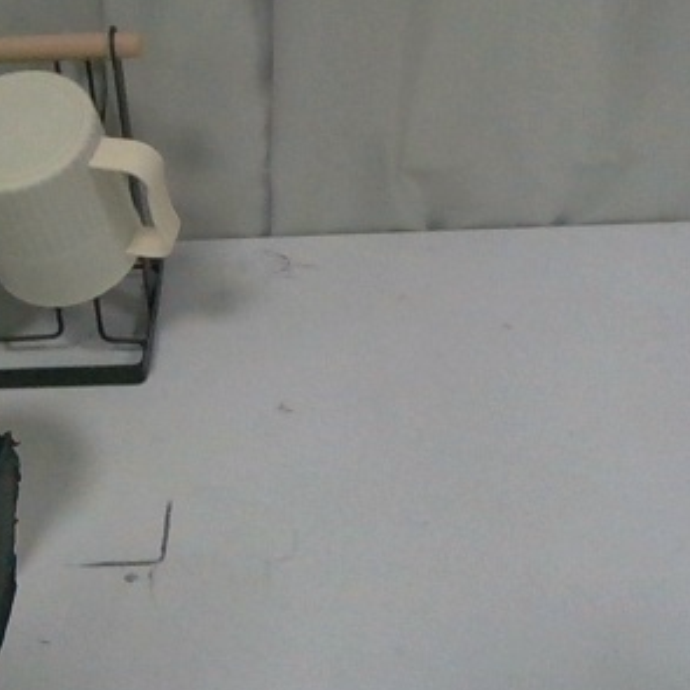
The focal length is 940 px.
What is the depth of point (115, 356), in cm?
52.6
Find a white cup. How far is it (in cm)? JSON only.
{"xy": [31, 162], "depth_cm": 41.5}
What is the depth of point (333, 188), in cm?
61.3
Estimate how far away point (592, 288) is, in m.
0.579
